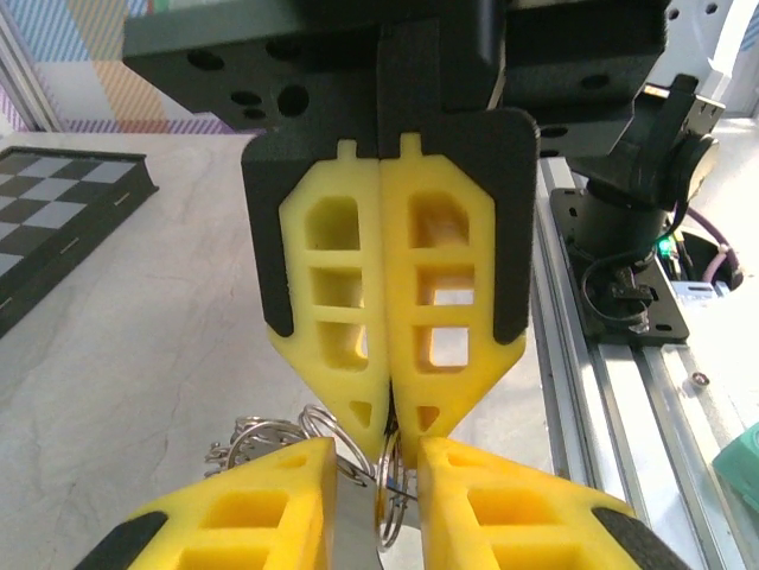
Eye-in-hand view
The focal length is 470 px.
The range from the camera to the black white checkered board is 45.2 cm.
